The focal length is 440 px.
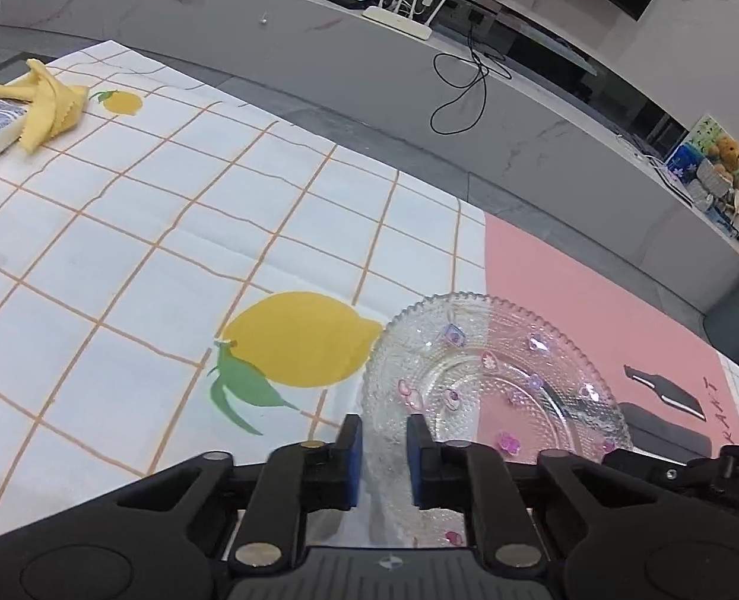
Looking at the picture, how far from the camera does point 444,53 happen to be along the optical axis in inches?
41.66

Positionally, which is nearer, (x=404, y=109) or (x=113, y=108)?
(x=113, y=108)

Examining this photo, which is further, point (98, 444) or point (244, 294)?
point (244, 294)

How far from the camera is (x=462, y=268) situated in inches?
10.61

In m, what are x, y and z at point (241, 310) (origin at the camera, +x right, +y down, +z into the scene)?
(-0.057, 0.004, 0.192)

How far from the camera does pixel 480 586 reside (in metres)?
0.051

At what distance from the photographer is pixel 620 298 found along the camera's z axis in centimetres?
33.2

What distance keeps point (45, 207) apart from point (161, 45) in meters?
1.344

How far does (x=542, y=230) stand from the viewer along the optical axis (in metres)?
1.243

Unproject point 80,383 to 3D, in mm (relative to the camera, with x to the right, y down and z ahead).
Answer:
(-112, 31, 142)

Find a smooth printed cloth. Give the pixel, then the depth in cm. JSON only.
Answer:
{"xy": [151, 257], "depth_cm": 19.2}

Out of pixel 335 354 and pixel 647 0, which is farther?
pixel 647 0

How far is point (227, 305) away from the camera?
191 millimetres

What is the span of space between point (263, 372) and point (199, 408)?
0.031m

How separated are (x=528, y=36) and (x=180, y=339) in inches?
58.12

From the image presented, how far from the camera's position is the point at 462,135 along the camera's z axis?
1217 millimetres

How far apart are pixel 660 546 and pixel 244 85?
1399 mm

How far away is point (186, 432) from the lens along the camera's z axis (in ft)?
0.486
